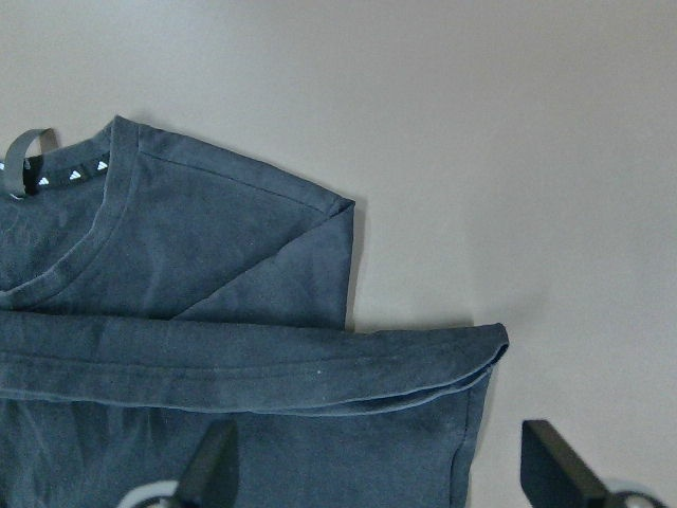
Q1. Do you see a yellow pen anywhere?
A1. no

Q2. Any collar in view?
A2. yes

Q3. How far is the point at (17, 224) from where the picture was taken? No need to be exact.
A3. 31cm

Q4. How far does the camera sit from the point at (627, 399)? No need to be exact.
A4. 25cm

